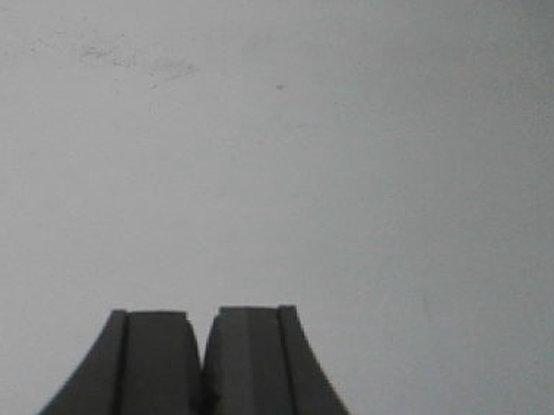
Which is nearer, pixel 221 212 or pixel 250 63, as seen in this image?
pixel 221 212

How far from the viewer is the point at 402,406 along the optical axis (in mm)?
1121

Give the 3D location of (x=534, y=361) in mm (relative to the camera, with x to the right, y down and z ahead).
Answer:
(406, 244, 1223)

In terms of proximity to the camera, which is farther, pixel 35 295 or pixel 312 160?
pixel 312 160

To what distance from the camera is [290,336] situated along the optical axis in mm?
112

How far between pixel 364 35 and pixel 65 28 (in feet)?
2.846

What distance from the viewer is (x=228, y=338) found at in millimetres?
108

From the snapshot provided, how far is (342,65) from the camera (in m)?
1.975

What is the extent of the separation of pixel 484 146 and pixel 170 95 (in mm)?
747

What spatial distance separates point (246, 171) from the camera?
154.8cm

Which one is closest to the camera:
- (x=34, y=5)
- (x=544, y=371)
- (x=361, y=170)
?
(x=544, y=371)

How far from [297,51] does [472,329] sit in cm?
102.3

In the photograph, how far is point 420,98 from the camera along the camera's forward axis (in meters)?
1.863

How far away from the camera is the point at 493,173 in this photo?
64.25 inches

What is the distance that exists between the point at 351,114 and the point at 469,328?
0.678 meters

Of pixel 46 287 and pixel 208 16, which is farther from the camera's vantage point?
pixel 208 16

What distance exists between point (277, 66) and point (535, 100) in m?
0.656

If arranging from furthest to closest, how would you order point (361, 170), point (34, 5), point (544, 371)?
point (34, 5)
point (361, 170)
point (544, 371)

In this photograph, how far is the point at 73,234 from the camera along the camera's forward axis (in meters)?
1.337

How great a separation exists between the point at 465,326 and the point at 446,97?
0.790 meters

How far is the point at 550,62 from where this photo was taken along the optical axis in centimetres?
208.6

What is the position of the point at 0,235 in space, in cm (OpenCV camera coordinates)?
(-51.6, 5.5, 131.7)

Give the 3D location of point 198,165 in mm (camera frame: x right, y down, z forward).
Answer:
(-169, -89, 1546)
